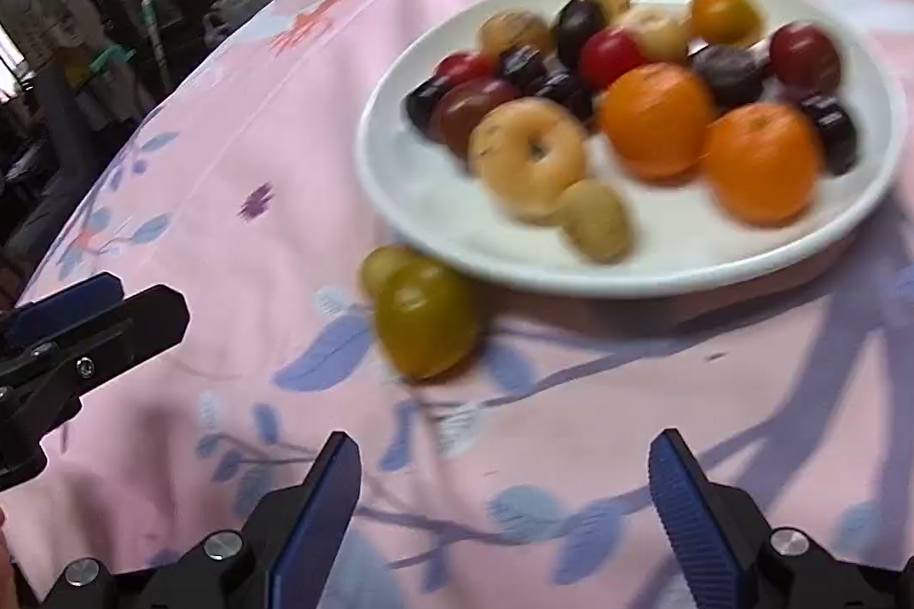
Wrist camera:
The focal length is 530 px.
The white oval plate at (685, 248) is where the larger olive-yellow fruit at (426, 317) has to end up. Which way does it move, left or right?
Right.
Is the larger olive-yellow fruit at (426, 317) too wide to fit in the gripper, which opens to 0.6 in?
Yes.
